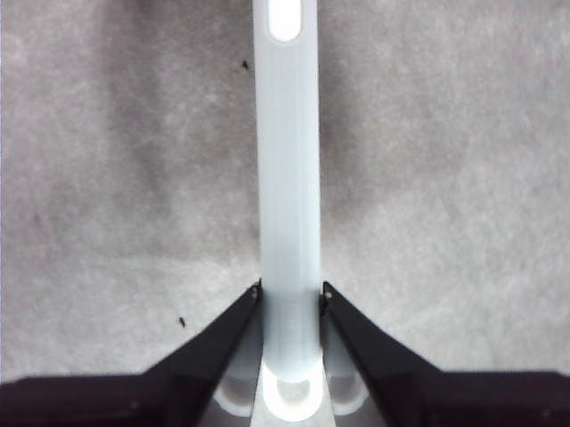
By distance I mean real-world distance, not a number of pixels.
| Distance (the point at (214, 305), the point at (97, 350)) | 6 cm |
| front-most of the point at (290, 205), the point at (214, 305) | the point at (290, 205) |
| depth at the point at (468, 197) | 20 cm |
